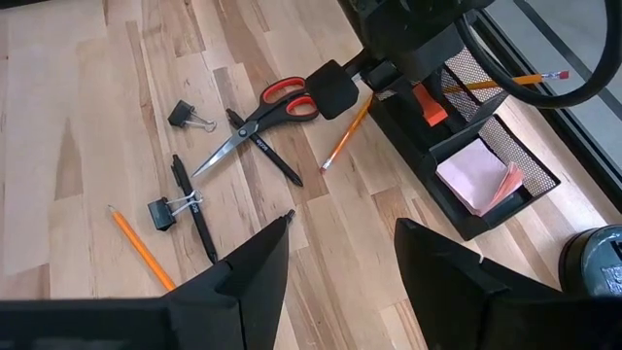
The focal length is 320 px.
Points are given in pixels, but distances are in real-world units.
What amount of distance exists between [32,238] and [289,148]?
293 mm

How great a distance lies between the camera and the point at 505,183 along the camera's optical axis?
0.351 m

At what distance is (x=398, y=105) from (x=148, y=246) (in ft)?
1.091

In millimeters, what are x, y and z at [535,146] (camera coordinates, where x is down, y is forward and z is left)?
(-39, 405, -282)

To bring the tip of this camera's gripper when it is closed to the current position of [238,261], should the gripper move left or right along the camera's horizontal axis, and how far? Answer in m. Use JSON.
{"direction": "left", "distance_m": 0.029}

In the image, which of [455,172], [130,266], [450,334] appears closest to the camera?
[450,334]

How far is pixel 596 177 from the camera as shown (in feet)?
1.264

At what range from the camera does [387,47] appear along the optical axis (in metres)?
0.264

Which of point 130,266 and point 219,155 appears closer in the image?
point 130,266

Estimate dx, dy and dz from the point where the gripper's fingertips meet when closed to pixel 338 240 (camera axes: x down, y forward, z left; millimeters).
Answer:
(52, 237, -13)

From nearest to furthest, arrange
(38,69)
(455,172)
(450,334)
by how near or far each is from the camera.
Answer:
(450,334) → (455,172) → (38,69)

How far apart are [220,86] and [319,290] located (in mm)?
292

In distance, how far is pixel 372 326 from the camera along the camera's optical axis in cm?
31.4

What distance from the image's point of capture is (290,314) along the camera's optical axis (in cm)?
31.5

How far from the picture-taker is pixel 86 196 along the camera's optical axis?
35.4cm

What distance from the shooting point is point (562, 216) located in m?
0.368

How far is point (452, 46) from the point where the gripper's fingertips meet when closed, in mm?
210

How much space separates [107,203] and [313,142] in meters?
0.247

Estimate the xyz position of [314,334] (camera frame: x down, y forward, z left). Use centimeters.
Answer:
(15.5, 30.8, 0.3)

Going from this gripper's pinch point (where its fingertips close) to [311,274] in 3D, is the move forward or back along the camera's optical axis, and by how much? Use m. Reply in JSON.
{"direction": "forward", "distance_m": 0.222}

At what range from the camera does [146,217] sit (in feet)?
1.142

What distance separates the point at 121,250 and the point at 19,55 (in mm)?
332

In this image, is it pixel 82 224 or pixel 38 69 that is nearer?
pixel 82 224

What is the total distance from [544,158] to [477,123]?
123mm

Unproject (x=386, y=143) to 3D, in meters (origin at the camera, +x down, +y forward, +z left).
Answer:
(-0.041, 0.400, -0.087)

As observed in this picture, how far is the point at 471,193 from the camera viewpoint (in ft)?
1.158
